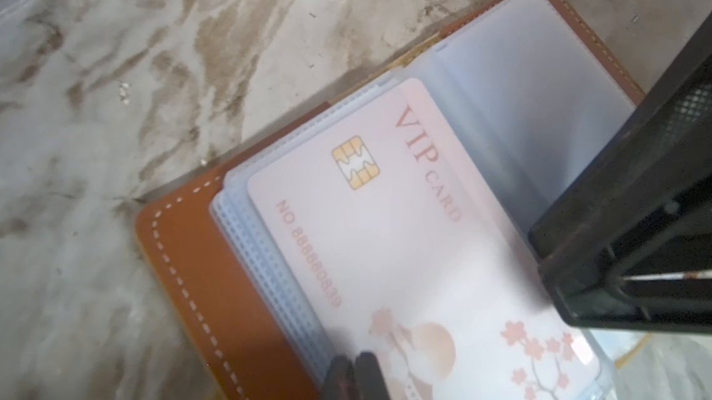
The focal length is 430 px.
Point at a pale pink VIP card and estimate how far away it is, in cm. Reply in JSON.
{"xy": [400, 244], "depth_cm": 10.6}
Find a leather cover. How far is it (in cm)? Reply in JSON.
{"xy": [270, 391], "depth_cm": 9.5}
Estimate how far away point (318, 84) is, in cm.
12.8
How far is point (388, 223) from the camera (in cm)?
10.7
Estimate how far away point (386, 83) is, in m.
0.12
